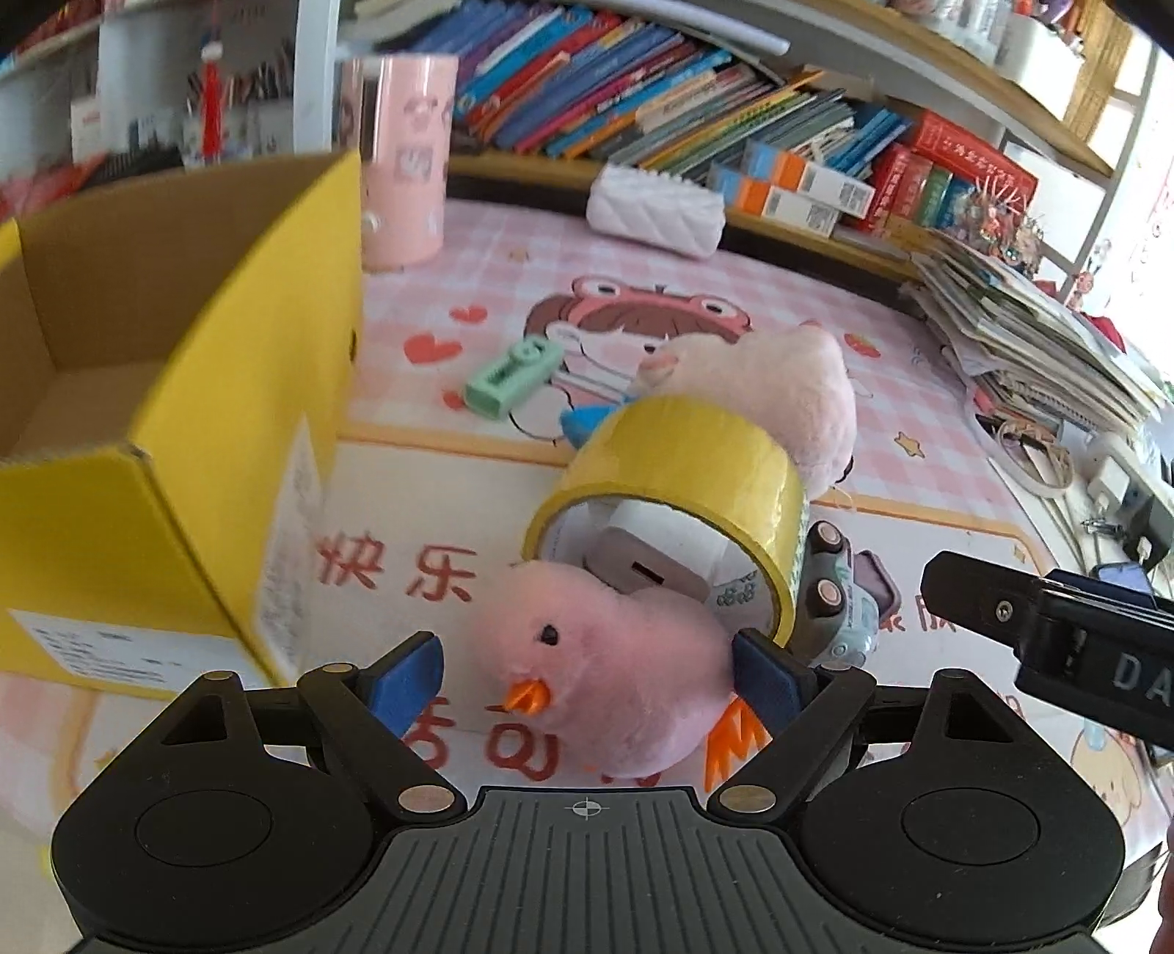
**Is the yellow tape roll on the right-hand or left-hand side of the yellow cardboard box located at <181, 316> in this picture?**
right

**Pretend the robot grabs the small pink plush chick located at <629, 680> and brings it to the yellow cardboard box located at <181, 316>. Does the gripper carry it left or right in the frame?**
left

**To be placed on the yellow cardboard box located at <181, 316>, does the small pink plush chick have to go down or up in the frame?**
up

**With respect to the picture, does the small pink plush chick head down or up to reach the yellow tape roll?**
up

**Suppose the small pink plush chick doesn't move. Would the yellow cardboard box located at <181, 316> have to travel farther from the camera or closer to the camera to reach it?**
closer

